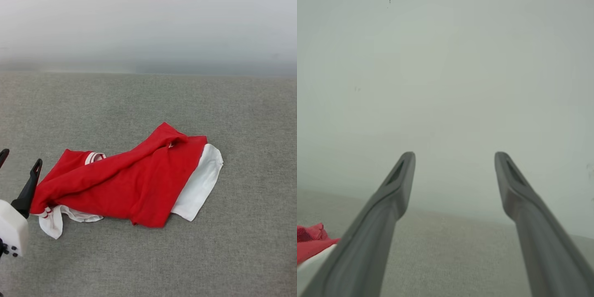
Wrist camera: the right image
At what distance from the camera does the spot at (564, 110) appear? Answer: It's roughly 52.7 centimetres from the lens.
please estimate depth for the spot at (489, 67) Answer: It's about 53.1 centimetres away.
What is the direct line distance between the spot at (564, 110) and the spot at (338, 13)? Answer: I'd say 68.5 centimetres.
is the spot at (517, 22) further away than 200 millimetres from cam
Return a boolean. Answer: true
